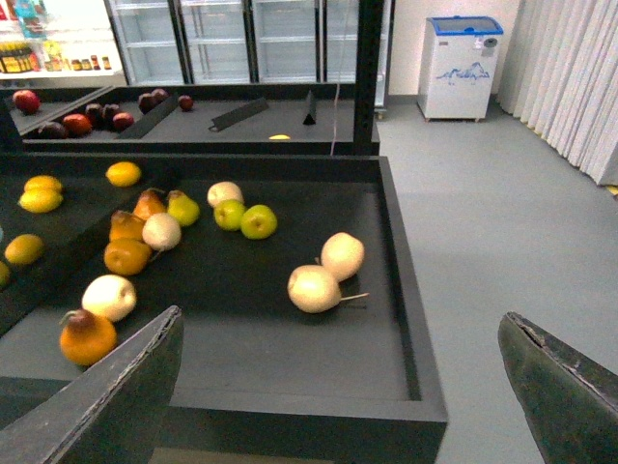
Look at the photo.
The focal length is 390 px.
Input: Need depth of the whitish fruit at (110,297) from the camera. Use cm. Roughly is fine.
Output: 63
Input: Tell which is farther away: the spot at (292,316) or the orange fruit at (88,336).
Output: spot at (292,316)
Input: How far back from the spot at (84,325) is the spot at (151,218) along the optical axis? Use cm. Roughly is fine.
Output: 27
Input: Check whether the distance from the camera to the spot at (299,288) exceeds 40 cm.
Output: Yes
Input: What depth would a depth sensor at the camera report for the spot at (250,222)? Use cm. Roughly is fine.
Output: 83
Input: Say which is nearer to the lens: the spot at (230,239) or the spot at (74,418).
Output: spot at (74,418)
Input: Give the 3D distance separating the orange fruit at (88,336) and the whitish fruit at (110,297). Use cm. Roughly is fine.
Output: 10
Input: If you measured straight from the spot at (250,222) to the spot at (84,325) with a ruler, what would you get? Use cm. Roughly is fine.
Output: 38
